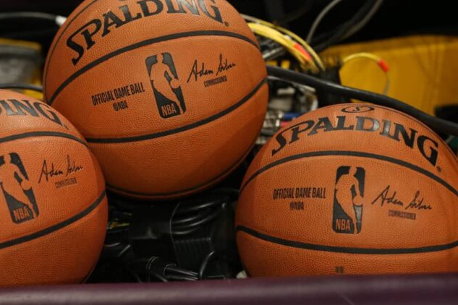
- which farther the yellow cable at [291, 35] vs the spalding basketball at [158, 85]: the yellow cable
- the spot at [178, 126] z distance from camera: 101.5 centimetres
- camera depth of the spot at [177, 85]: 100.5 centimetres
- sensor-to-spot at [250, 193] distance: 100.0 centimetres
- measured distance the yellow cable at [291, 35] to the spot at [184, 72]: 36.2 centimetres
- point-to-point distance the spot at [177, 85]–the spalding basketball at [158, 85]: 1.9 centimetres
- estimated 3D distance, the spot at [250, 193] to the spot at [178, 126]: 9.7 centimetres
